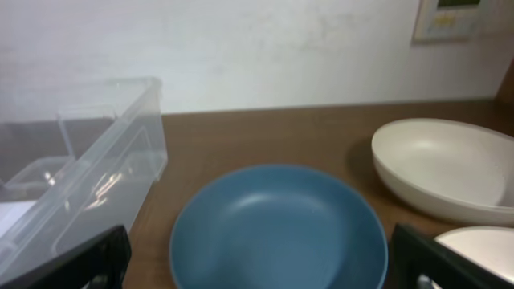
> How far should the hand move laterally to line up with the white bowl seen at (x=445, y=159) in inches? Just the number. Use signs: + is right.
11.6
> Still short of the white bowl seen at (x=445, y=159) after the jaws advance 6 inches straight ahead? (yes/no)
Yes.
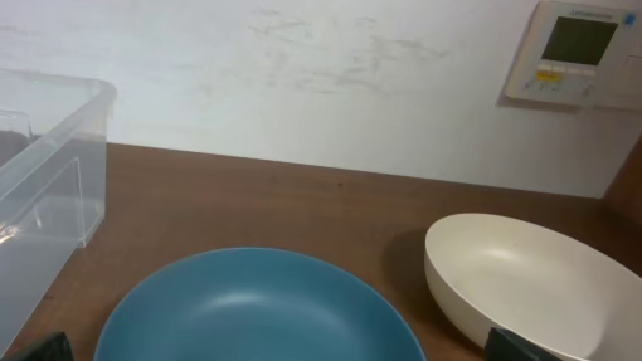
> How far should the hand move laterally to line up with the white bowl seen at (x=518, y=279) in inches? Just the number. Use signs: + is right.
10.1
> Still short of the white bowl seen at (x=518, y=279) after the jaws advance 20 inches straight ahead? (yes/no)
No.
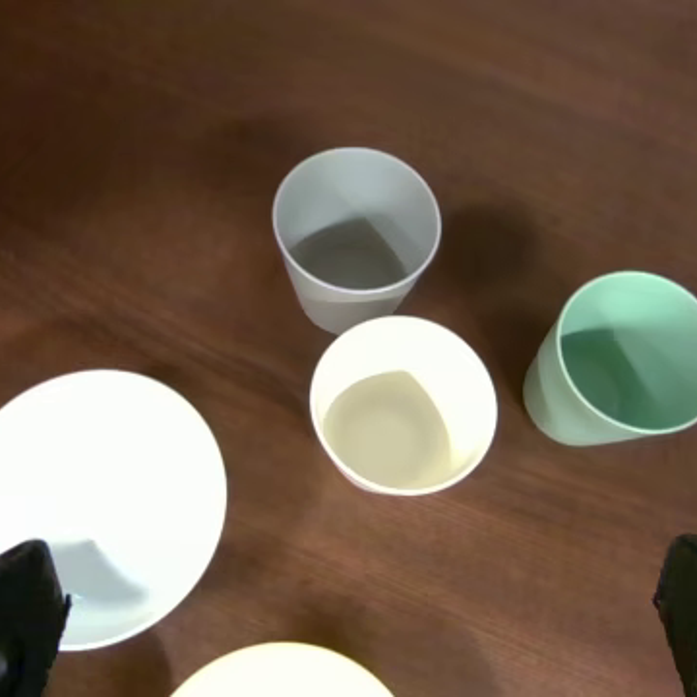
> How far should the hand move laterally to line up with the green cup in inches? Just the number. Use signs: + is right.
5.6
